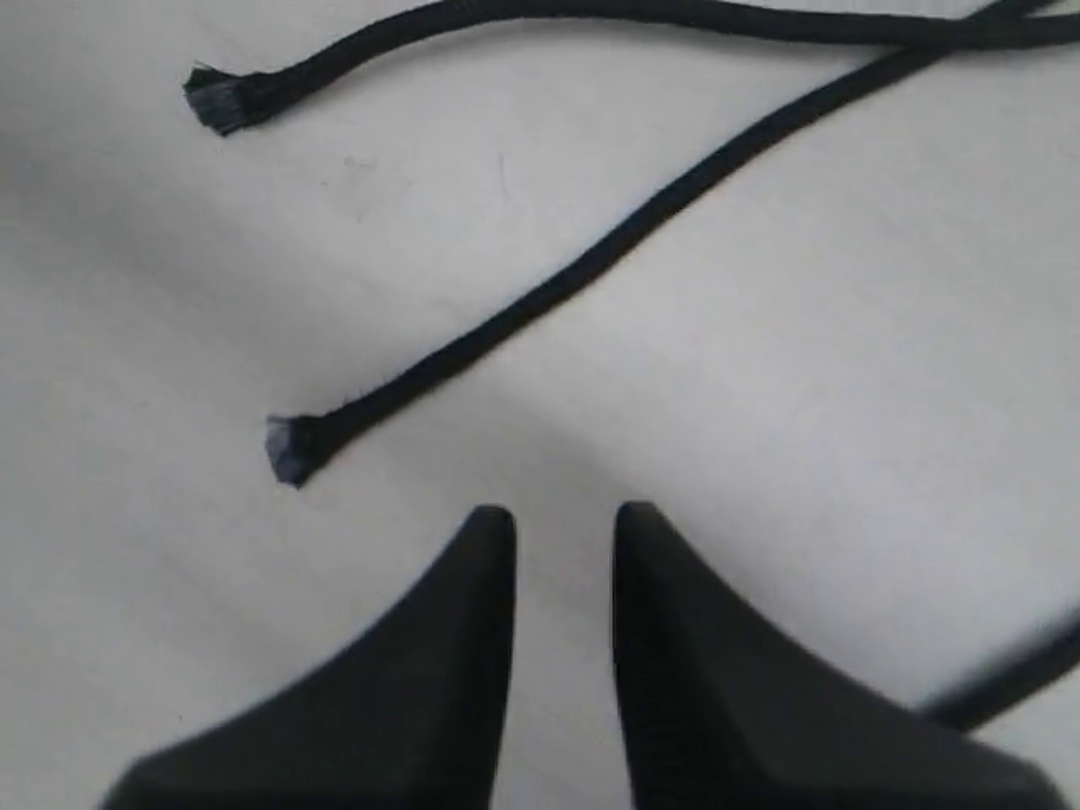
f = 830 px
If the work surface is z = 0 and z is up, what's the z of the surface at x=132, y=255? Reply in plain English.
Its height is 0.0 centimetres.
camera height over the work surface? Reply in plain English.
The camera is at 20.1 centimetres.
